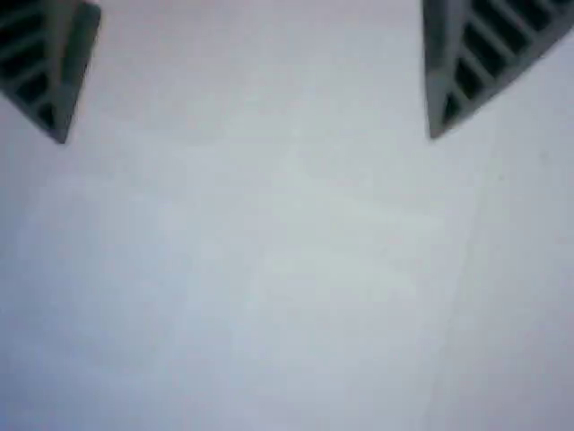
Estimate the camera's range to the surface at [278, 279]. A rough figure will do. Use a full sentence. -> From the lens, the surface at [278, 279] is about 0.25 m away.
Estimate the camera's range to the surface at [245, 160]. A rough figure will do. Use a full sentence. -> From the lens, the surface at [245, 160] is about 0.25 m away.
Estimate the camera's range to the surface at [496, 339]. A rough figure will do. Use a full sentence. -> From the lens, the surface at [496, 339] is about 0.25 m away.
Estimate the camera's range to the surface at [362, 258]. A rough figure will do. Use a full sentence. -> From the lens, the surface at [362, 258] is about 0.25 m away.
